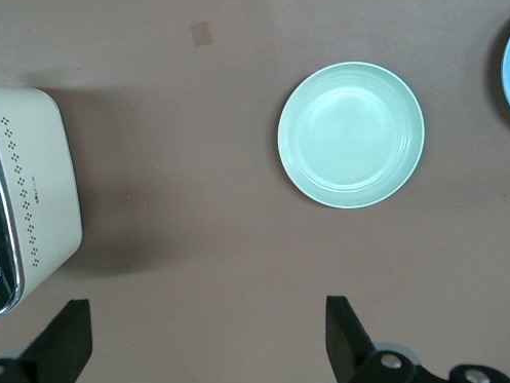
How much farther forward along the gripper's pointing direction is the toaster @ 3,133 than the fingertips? Approx. 9.8 in.
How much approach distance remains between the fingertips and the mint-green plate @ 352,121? Still 15.5 in.
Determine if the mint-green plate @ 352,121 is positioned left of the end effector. no
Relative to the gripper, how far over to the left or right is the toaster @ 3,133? 9.0 in left, roughly.
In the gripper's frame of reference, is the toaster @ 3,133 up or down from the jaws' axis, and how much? Move 2.5 in up.
